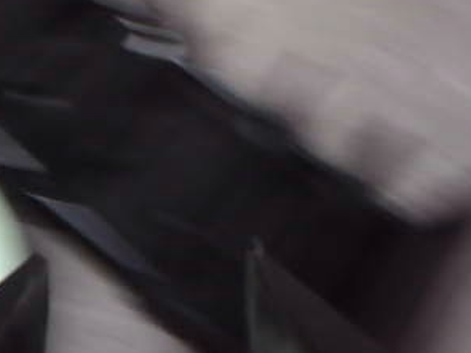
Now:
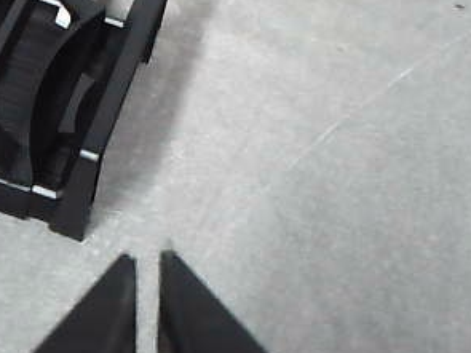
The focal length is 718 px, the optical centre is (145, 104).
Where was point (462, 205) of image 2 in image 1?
out of view
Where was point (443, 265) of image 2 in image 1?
out of view
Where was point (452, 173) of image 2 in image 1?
out of view
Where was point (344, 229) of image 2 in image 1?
out of view
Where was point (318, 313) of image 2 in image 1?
out of view
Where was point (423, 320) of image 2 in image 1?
out of view
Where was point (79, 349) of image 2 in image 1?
on the gripper
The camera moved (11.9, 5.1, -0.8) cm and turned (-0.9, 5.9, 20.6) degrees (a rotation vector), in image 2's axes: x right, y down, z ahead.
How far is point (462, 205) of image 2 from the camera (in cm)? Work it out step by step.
Match in image 1: out of view, so can't triangulate
Depth ~ 36.6 cm
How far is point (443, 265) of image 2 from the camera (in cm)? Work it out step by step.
Match in image 1: out of view, so can't triangulate
Depth ~ 34.6 cm
